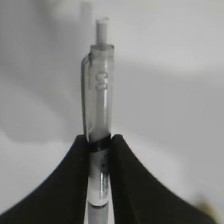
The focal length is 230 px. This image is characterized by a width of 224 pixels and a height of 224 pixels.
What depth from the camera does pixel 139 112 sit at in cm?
14.1

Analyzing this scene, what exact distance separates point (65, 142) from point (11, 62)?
57 mm

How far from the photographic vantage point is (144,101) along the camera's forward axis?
0.138 meters

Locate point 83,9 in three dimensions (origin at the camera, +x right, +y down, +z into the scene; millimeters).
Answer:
(-15, -53, 116)

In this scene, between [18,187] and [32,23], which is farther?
[18,187]

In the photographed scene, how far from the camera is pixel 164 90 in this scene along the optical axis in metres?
0.136

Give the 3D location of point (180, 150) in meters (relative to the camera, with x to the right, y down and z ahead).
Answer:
(0.045, 0.026, 0.155)

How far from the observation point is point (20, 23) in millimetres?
116

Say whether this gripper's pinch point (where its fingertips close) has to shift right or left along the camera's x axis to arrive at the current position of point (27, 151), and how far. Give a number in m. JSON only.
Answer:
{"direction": "left", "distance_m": 0.048}

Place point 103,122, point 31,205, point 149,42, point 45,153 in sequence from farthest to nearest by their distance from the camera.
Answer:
point 45,153 → point 149,42 → point 103,122 → point 31,205

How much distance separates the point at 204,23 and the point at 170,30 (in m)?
0.018

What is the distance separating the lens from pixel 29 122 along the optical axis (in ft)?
0.454

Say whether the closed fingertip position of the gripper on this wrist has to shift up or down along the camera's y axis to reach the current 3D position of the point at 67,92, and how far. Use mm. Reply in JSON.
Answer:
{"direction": "up", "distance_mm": 32}

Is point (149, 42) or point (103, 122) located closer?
point (103, 122)

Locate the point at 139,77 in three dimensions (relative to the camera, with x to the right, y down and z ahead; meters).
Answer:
(0.016, -0.020, 0.132)

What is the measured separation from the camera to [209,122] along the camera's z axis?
0.148 m

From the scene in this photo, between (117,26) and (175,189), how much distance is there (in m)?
0.118

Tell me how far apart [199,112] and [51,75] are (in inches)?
3.63

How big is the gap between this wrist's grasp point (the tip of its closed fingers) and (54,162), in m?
0.045

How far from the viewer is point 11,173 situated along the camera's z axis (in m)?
0.152

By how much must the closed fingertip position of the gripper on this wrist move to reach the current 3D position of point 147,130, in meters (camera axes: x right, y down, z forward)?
(0.028, -0.009, 0.024)

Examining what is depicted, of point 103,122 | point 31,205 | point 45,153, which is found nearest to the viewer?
point 31,205

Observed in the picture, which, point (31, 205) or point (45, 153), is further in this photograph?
point (45, 153)

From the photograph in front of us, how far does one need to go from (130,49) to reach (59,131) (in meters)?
0.065

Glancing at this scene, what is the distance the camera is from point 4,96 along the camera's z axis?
0.430 feet

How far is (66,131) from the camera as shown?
0.143 meters
